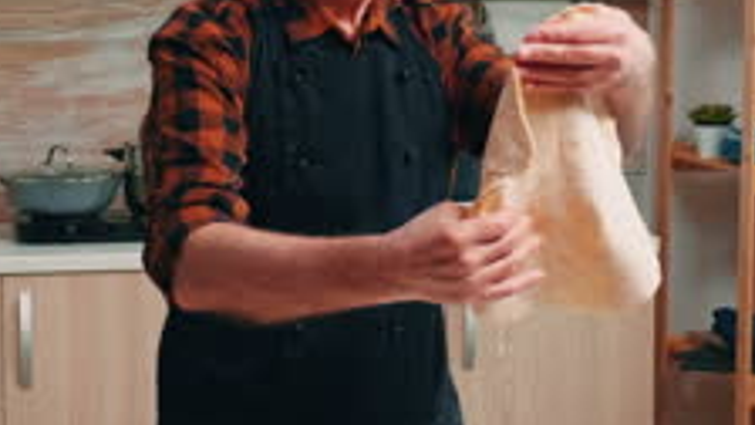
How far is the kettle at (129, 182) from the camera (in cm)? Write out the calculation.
Opposite edges: (113, 146), (140, 223)
True size ≈ 18.4 cm
Size in the image = √((140 - 113)² + (223 - 146)²) = 82 px
Focal length ≈ 1900 px
Distance from the camera = focal length × true size / size in the image = 1900 × 18.4 / 82 = 426.3 cm
